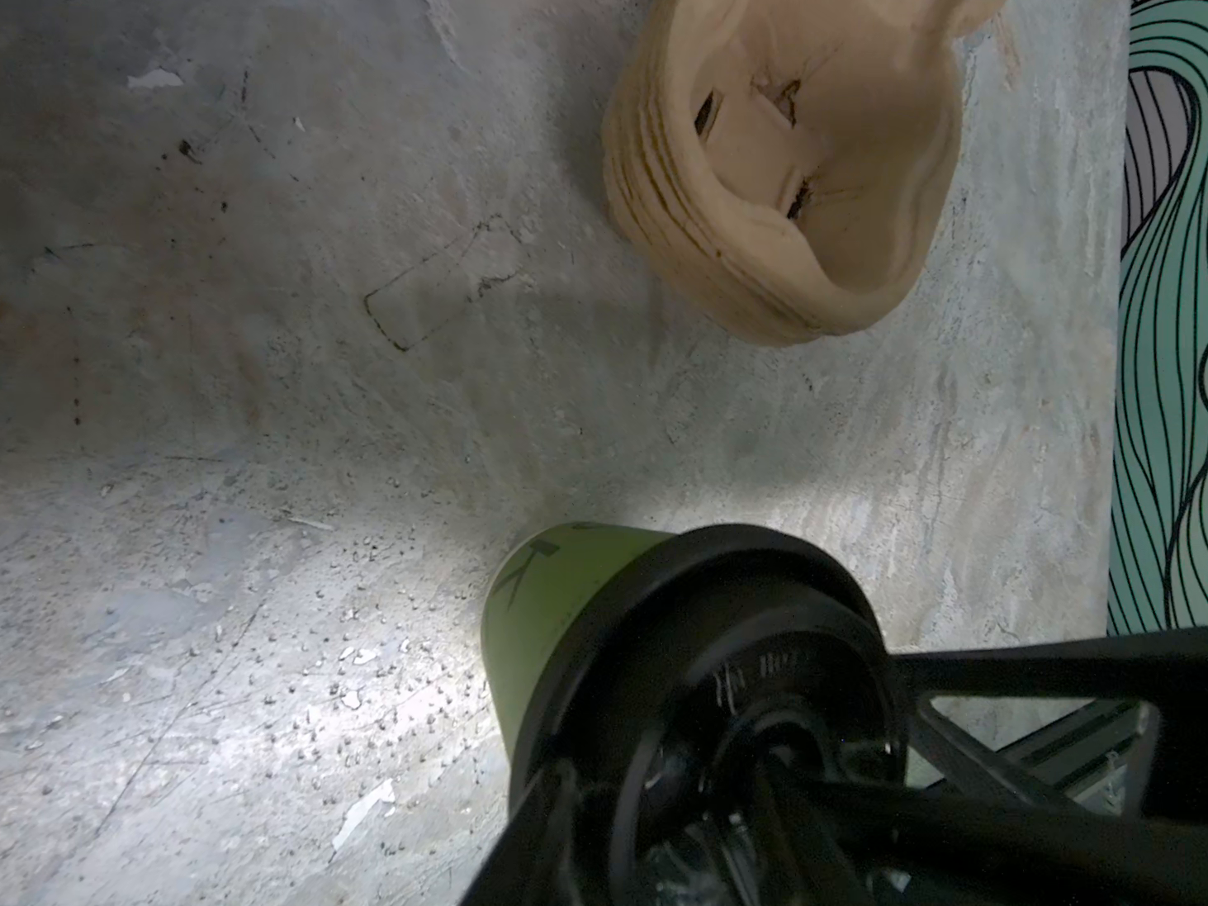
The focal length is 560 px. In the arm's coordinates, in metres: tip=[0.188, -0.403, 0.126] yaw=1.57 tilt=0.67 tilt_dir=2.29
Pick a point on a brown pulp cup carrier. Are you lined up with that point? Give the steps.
Brown pulp cup carrier: pixel (785, 168)
Spot straight below the gripper: (662, 768)
Offset right in the image: about 0.097 m
Offset up in the image: about 0.144 m
Image right, in the arm's axes = (cos(yaw), sin(yaw)) = (cos(1.57), sin(1.57)) = (0.001, 1.000)
Image up, in the arm's axes = (-sin(yaw), cos(yaw)) = (-1.000, 0.001)
Move = offset right * image right + offset up * image up = 0.097 * (0.001, 1.000) + 0.144 * (-1.000, 0.001) = (-0.144, 0.097) m
New position = tip + move = (0.188, -0.403) + (-0.144, 0.097) = (0.044, -0.306) m
Length of the move = sqrt((-0.144)^2 + 0.097^2) = 0.174 m
Lined up (within 0.02 m)? 0.174 >= 0.02, so no
